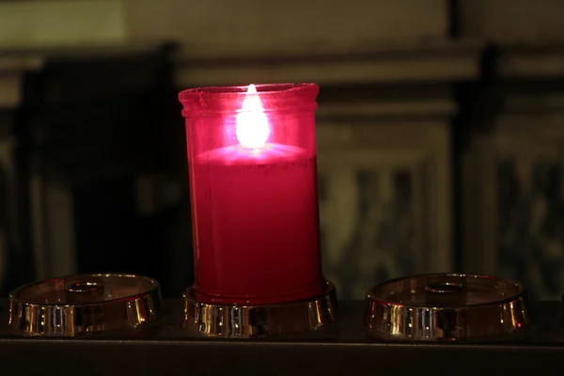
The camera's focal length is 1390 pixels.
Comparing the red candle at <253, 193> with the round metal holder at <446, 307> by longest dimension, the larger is the red candle.
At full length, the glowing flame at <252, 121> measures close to 2.8 cm.
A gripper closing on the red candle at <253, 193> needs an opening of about 5.4 cm.
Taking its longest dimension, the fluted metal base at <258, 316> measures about 6.5 cm.
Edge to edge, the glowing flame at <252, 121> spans 1.3 cm.
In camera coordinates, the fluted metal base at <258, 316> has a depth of 59.5 cm.
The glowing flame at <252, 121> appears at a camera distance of 60.3 cm.
